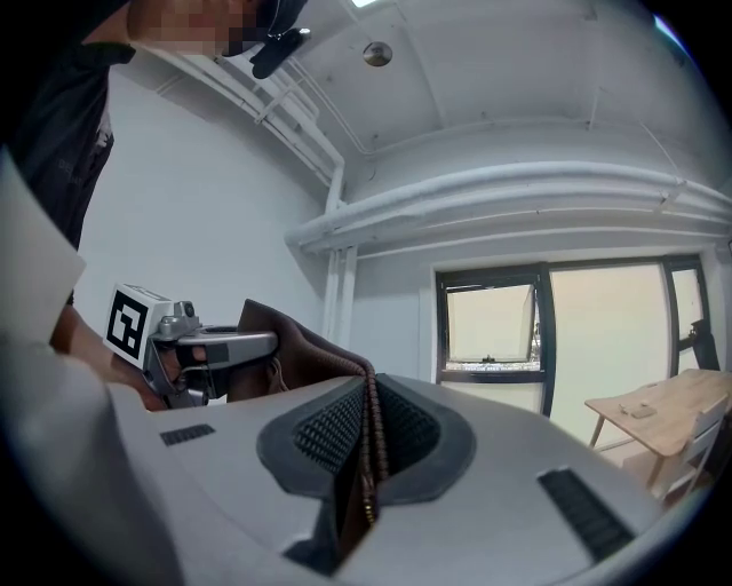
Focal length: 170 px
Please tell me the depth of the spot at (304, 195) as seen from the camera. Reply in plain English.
In camera coordinates, the spot at (304, 195) has a depth of 165.0 centimeters.
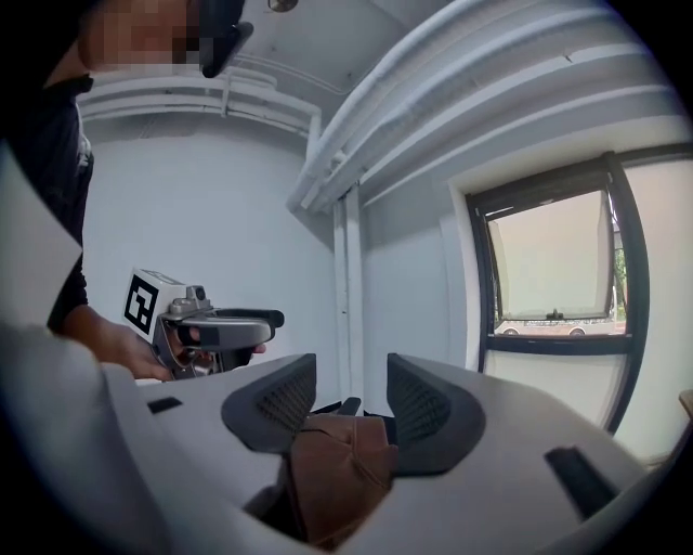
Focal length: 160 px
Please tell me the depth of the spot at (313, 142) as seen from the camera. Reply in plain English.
In camera coordinates, the spot at (313, 142) has a depth of 97.9 centimeters.
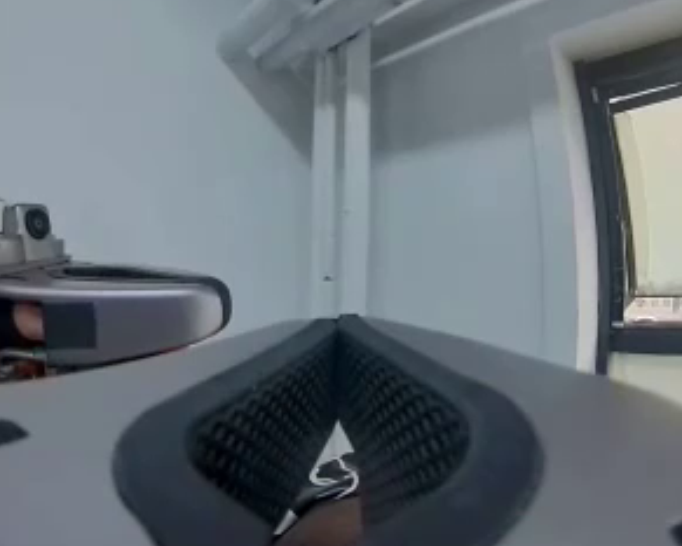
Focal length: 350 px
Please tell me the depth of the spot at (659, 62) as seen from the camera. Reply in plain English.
In camera coordinates, the spot at (659, 62) has a depth of 73.0 centimeters.
